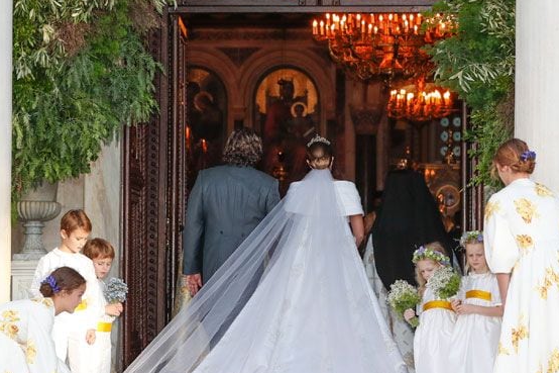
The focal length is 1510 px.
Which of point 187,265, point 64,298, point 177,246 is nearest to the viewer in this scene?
point 64,298

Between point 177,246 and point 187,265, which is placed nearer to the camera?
point 187,265

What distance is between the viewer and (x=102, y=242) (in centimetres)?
995

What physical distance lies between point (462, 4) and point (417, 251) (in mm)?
1844

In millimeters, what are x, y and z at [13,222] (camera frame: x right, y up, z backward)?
(-1979, -270, -11199)

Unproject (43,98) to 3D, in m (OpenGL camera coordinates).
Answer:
(-1.71, 0.64, -10.92)

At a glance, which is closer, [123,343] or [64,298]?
[64,298]

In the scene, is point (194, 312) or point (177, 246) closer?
point (194, 312)

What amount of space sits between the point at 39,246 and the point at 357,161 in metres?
10.9

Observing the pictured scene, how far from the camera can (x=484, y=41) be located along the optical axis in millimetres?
10769

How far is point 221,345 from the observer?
9311 millimetres

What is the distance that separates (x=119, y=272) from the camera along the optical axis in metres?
12.2

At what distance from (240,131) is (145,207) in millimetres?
2083

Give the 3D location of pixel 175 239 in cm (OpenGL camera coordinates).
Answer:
(-89, -44, -1276)

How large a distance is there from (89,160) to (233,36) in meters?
11.1

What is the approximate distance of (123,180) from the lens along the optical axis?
12106mm

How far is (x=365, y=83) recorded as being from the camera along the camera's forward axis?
71.5 ft

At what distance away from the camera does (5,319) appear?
8871 mm

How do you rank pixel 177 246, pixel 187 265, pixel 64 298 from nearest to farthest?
pixel 64 298, pixel 187 265, pixel 177 246

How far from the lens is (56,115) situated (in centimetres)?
1095

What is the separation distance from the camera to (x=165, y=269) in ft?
41.1

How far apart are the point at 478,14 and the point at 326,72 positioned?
11.7m

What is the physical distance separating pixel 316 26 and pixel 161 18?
5.31 metres
